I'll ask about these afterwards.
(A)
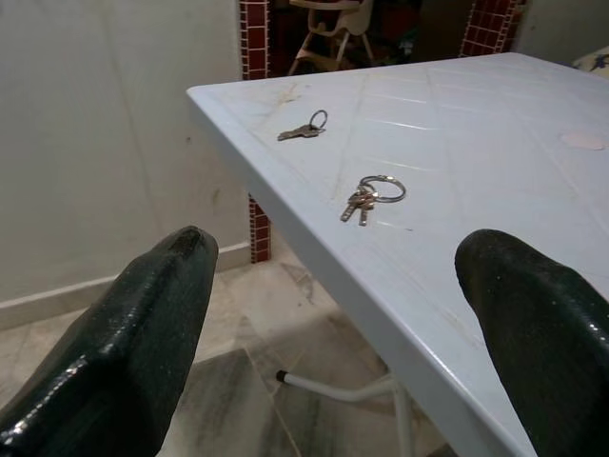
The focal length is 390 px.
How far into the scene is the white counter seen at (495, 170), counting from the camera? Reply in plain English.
379 mm or so.
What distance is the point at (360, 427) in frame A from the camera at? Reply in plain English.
Maybe 861 mm.
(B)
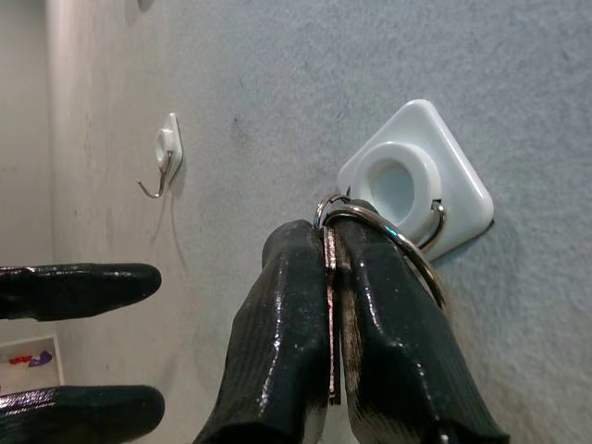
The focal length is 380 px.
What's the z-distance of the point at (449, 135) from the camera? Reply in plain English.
Maybe 96 mm.
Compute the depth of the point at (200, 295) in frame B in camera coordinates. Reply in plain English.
Somewhere near 235 mm.
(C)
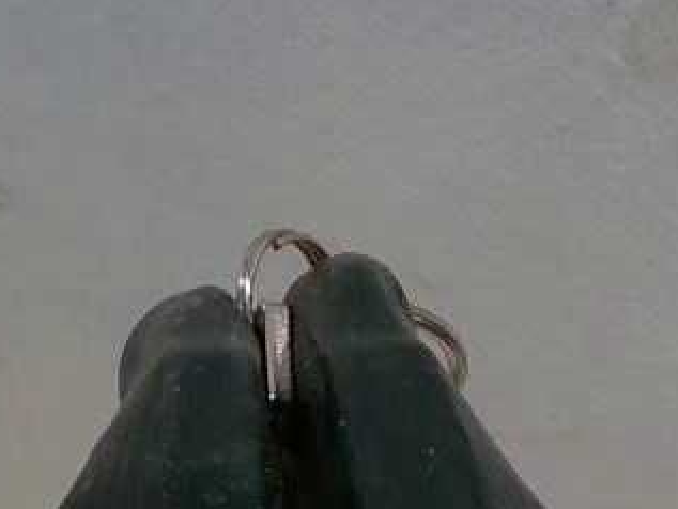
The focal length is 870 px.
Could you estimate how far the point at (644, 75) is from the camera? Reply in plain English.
It's about 252 mm away.
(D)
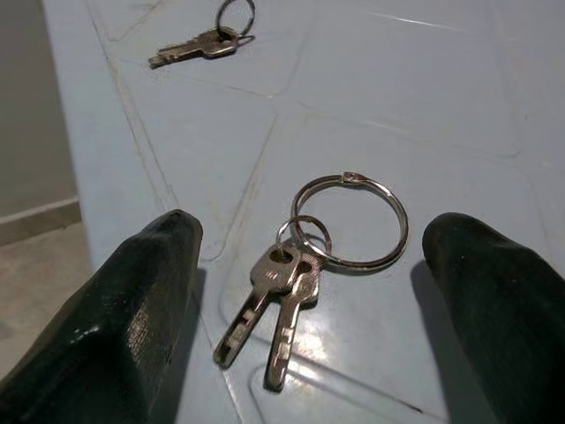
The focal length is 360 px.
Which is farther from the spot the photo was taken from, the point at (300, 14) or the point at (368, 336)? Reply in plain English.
The point at (300, 14).
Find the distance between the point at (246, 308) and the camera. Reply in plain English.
102 mm or so.
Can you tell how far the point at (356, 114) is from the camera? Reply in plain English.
Looks like 159 mm.
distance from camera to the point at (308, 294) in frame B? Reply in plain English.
64 mm, roughly.
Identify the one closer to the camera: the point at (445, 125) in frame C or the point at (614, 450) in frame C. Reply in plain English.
the point at (445, 125) in frame C
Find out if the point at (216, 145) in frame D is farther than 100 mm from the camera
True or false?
True.
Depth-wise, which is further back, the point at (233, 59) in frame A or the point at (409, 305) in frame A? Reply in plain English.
That would be the point at (233, 59) in frame A.
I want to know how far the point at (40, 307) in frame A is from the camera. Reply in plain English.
Maybe 1023 mm.
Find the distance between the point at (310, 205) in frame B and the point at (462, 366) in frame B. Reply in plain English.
Just about 89 mm.
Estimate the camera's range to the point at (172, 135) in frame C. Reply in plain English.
Roughly 307 mm from the viewpoint.
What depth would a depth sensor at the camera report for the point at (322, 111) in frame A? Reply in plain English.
Roughly 491 mm from the viewpoint.
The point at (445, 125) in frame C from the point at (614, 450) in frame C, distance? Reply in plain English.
Best guess: 135 mm.
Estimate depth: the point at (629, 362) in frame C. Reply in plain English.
Somewhere near 300 mm.
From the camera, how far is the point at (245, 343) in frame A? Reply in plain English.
Around 1022 mm.
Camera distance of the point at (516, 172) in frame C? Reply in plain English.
276 mm from the camera.
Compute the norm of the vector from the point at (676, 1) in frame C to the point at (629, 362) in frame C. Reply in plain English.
It's about 118 mm.
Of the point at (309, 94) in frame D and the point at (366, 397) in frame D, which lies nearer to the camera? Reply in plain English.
The point at (366, 397) in frame D is in front.
